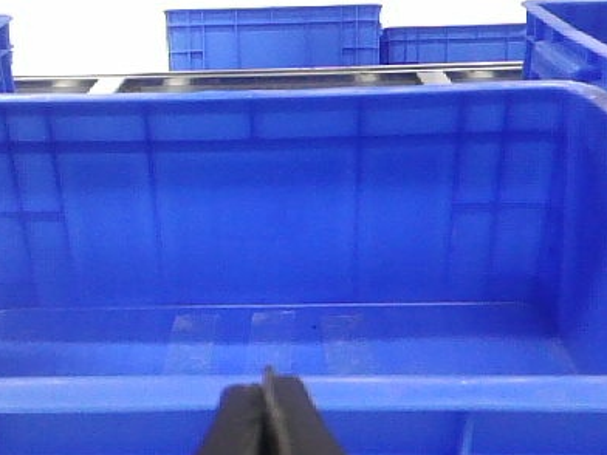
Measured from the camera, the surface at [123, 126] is 19.4 inches away.
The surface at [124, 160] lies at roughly 19.8 inches from the camera.
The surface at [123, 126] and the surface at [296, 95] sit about 4.5 inches from each other.
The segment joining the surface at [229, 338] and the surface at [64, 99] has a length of 7.6 inches.
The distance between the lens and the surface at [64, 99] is 19.2 inches.
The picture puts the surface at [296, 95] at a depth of 19.3 inches.
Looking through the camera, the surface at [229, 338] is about 20.4 inches away.
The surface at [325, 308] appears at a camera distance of 21.6 inches.
